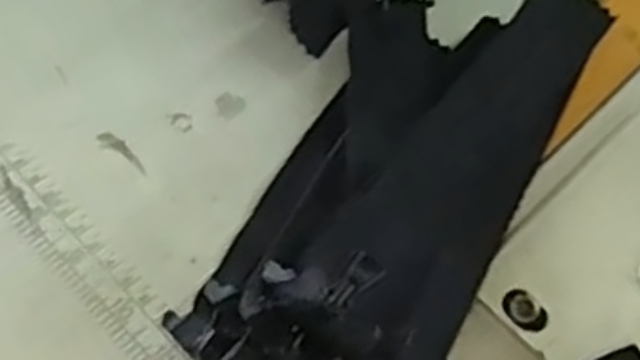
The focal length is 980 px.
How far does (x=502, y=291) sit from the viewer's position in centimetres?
35.6

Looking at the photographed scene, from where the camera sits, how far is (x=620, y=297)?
348mm

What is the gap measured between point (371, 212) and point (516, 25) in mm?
98

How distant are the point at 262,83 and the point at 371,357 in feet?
0.434

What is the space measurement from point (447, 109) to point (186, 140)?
110mm

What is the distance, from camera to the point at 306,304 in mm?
337

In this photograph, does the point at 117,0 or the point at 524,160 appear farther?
the point at 117,0

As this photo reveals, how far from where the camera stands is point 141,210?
1.282ft

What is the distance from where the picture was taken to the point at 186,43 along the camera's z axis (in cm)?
42.6

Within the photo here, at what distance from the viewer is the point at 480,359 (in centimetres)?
35.1

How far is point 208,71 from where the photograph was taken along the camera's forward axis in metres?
0.418

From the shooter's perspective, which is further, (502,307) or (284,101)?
(284,101)

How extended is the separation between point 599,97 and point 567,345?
0.335 feet

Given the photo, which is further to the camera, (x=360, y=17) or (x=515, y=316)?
(x=360, y=17)

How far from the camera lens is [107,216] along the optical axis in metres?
0.389

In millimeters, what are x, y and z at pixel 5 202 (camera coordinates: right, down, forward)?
(-124, 9, 392)

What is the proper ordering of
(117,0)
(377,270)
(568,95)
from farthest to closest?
(117,0), (568,95), (377,270)

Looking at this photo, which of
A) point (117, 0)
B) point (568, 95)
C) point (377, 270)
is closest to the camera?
point (377, 270)

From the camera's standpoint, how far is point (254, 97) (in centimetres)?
41.2

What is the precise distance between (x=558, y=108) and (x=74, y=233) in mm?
195

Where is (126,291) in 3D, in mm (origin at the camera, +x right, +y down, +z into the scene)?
(-73, 42, 375)

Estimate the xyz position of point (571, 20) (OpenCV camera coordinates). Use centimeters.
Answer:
(9.9, -6.2, 38.3)

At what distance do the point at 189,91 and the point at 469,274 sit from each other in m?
0.142
